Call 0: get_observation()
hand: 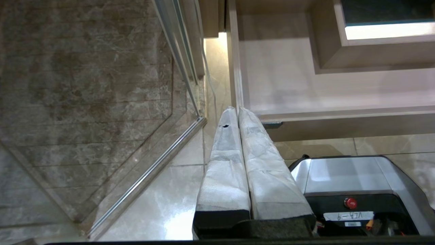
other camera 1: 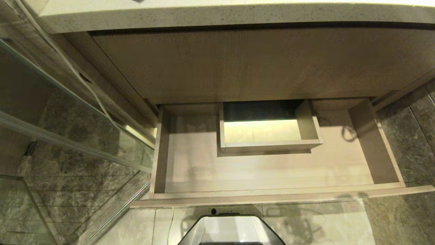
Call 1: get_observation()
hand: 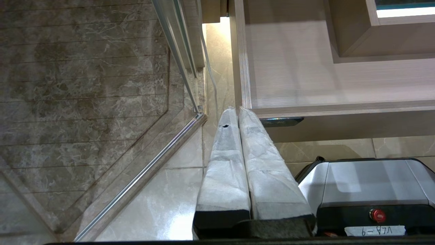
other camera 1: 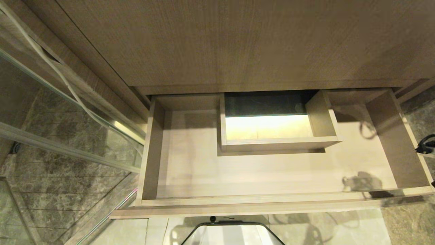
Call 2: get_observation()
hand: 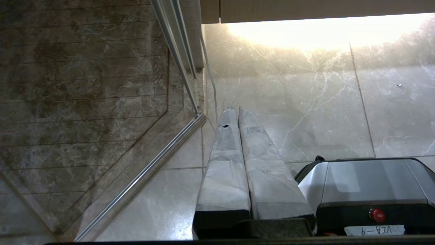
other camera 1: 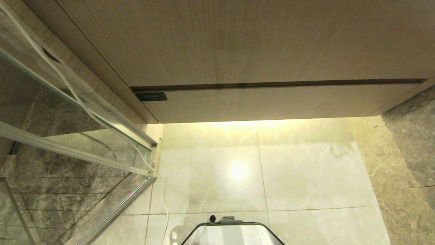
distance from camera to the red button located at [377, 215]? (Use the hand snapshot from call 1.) 45.1 centimeters
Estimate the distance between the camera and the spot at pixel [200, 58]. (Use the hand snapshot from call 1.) 70.5 centimeters
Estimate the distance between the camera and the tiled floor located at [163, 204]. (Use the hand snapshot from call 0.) 76.4 centimeters
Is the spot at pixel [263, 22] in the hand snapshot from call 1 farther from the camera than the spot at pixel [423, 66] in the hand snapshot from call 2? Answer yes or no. no
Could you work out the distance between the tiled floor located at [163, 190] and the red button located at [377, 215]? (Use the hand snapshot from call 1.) 55.6 centimeters
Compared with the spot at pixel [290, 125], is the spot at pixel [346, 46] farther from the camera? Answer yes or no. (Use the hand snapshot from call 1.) yes
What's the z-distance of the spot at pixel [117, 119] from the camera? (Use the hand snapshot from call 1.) 73.7 centimeters
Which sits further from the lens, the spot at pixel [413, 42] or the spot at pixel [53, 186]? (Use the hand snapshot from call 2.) the spot at pixel [413, 42]
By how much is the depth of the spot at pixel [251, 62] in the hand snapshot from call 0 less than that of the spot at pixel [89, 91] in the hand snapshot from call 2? 14.6 centimeters
